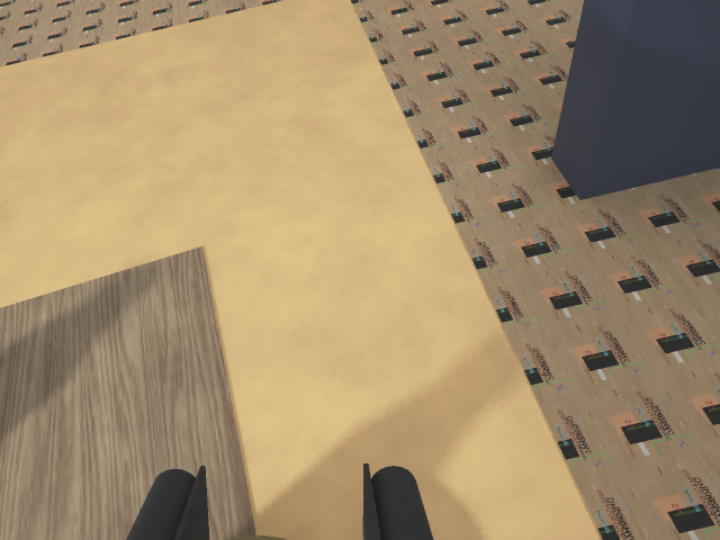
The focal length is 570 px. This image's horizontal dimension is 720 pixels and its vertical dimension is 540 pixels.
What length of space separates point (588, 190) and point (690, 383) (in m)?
0.563

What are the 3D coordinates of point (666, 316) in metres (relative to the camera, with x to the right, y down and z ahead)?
(0.696, 0.107, 1.350)

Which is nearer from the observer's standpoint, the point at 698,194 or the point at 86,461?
the point at 86,461

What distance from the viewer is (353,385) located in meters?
0.371

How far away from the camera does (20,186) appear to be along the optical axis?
53.9cm

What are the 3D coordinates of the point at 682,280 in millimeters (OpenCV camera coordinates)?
(762, 25, 1408)

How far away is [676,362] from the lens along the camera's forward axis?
1.277 metres

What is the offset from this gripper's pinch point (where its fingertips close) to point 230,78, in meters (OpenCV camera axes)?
(-0.122, -0.279, 0.454)

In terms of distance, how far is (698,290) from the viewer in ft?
4.548

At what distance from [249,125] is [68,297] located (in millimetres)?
239

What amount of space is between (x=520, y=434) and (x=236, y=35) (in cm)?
56.1

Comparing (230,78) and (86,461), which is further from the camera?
(230,78)

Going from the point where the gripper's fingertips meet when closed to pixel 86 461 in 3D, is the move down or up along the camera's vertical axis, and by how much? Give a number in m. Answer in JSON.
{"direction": "down", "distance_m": 0.055}

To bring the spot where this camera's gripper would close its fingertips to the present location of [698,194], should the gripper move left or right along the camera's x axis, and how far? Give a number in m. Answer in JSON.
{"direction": "right", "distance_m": 0.914}

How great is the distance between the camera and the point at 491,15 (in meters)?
2.262

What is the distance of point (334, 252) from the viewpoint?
0.445 metres

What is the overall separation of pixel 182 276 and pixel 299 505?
0.670 ft

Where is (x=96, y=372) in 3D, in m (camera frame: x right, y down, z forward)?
(-0.188, 0.073, 0.393)

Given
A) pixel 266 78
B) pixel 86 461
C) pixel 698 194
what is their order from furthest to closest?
pixel 698 194 → pixel 266 78 → pixel 86 461

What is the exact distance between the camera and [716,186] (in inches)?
62.44

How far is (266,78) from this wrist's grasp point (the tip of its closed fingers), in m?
0.530

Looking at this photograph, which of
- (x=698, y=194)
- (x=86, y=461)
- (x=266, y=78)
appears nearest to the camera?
(x=86, y=461)

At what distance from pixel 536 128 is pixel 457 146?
250 millimetres

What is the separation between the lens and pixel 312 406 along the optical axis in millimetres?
364

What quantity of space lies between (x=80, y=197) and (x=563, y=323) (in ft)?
3.725

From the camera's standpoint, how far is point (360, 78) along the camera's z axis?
0.592 meters

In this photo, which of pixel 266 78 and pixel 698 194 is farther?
pixel 698 194
